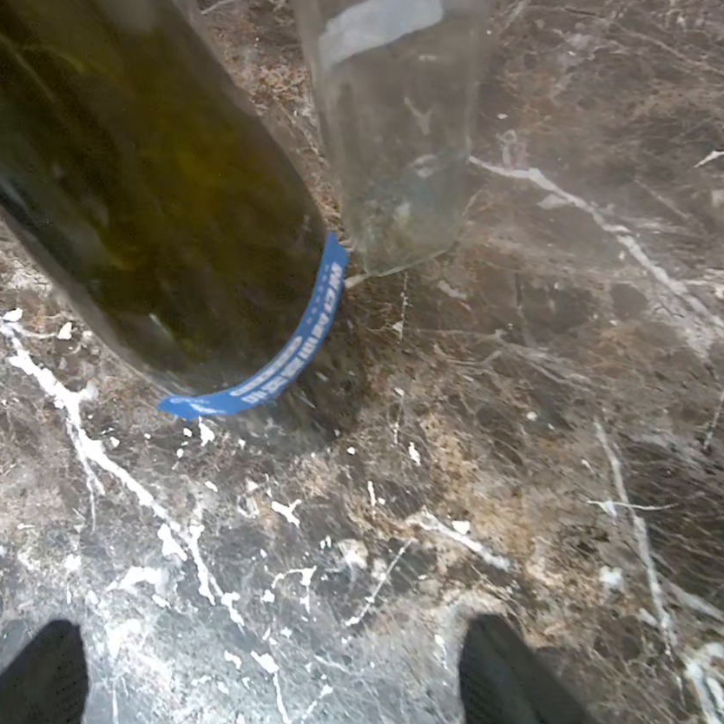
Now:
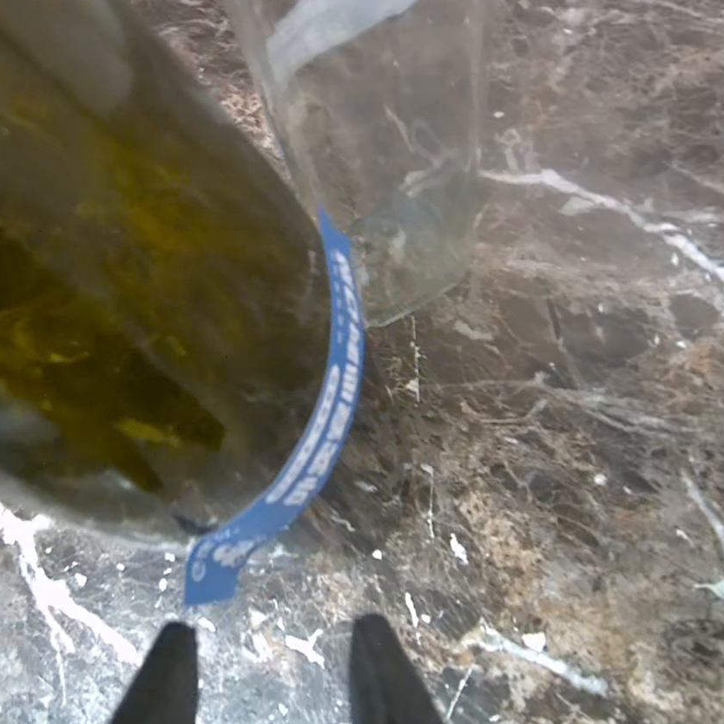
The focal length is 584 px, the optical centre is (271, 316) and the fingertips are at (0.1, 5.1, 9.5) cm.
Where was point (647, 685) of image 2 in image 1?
[539, 567]
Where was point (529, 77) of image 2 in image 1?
[533, 88]
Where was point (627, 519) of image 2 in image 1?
[546, 447]
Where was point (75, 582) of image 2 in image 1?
[110, 442]
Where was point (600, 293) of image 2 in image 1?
[558, 274]
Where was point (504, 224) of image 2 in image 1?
[491, 208]
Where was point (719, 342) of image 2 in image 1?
[643, 324]
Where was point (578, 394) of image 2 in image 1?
[526, 350]
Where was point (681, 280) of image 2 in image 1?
[623, 273]
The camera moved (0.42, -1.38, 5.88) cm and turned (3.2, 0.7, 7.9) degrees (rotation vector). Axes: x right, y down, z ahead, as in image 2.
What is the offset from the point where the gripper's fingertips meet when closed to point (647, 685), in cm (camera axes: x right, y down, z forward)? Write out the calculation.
Match in image 1: (539, 567)
Lens distortion: small
Without the rotation = (539, 567) rotated by (-3.2, -0.7, -7.9) degrees = (571, 565)
Parallax in y = 565 - 685 = -120 px
Pixels from centre = 565 - 316 = 249 px
Depth = (focal length × move down - pixels from centre × move ahead) / parallax = (584 × (-1.38) - 249 × 5.88) / (-120) = (-805.92 - 1464.12) / (-120) = -2270.04 / (-120) = 18.9 cm
Right of the camera ≈ 12.2 cm
Down from the camera ≈ 11.2 cm
From the fingertips = (right, down, depth) - fingertips = (12.2, 11.2, 18.9) - (0.1, 5.1, 9.5) = (12.1, 6.1, 9.4) cm
Between the fingers? no
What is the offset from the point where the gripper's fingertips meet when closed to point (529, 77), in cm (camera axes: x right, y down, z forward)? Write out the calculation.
Match in image 1: (533, 88)
Lens distortion: small, but non-square pixels can throw off triangulation
Depth ≈ 27.4 cm
Right of the camera ≈ 12.1 cm
Down from the camera ≈ -10.4 cm
From the fingertips = (right, down, depth) - fingertips = (12.1, -10.4, 27.4) - (0.1, 5.1, 9.5) = (12.0, -15.5, 17.9) cm
Between the fingers? no
